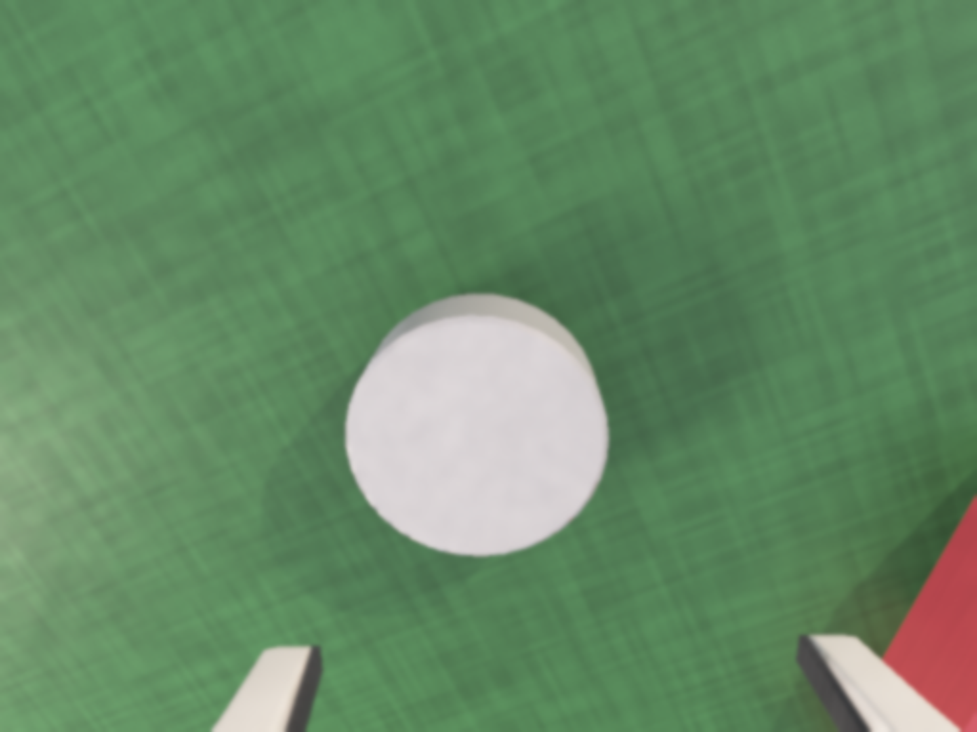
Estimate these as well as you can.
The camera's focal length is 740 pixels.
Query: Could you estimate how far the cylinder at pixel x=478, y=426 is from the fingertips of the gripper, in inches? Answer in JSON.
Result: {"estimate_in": 3.1}
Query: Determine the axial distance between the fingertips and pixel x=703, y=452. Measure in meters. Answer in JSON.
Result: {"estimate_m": 0.100}
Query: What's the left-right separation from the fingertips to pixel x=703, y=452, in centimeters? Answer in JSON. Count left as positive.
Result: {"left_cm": -4.9}
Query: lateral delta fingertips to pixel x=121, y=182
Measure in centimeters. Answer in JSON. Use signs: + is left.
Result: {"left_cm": 9.6}
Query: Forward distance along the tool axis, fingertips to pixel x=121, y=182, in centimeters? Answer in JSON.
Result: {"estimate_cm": 10.5}
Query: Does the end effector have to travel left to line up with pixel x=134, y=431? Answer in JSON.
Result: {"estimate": true}
